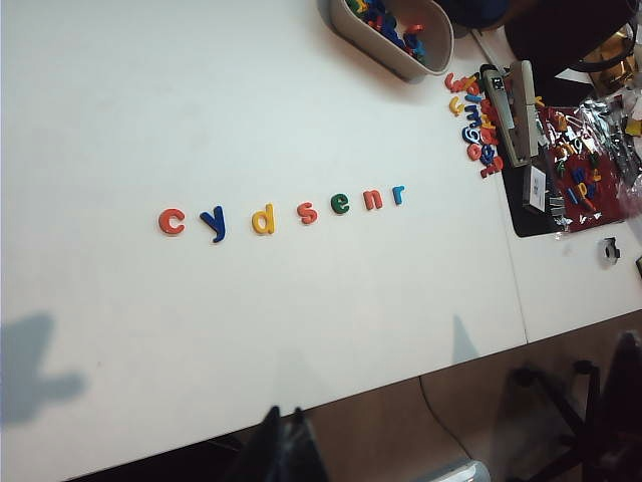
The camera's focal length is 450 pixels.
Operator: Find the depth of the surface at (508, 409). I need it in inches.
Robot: 70 inches
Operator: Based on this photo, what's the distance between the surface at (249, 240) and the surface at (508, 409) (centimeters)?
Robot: 167 centimeters
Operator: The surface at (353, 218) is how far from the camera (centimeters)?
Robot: 55 centimeters
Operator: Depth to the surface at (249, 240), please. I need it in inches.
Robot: 18 inches
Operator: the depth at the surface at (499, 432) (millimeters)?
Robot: 1739 millimeters
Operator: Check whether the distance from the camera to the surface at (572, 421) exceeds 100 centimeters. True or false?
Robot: true
